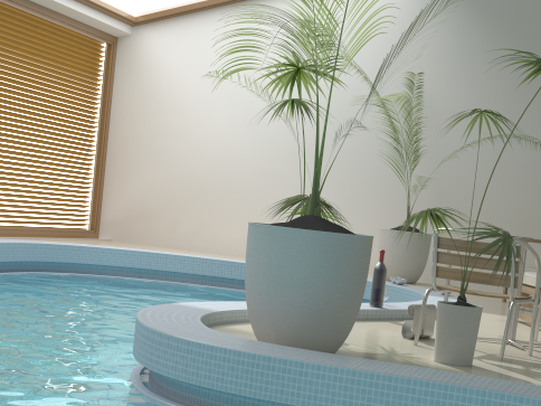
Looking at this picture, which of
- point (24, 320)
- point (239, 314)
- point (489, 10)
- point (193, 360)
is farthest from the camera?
point (489, 10)

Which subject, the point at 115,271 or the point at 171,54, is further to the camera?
the point at 171,54

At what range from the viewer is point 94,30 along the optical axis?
1436cm

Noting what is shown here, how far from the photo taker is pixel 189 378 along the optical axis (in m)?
4.60

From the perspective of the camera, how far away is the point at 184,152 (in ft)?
47.8

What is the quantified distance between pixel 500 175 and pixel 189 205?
4461mm

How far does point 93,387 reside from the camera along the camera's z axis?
194 inches

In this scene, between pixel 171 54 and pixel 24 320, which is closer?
pixel 24 320

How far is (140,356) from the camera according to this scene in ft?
16.4

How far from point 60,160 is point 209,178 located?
2129 millimetres

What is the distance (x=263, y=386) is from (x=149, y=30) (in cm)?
1110

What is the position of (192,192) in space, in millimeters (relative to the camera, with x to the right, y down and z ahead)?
(-1129, -139, 14494)

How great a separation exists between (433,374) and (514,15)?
9610mm

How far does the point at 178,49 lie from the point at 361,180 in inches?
133

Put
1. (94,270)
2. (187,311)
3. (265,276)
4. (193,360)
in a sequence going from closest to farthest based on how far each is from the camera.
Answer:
1. (193,360)
2. (265,276)
3. (187,311)
4. (94,270)

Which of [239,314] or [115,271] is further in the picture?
[115,271]

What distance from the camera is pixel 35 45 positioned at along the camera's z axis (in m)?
13.5

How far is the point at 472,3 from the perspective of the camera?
13.3 metres

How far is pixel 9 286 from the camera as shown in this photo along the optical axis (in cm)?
925

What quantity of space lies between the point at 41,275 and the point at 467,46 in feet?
20.8

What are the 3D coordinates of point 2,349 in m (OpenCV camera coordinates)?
(-1.56, 0.85, 5.75)

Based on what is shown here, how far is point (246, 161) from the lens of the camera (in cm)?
1423

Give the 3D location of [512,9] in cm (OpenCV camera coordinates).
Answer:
(314, -250, 1309)
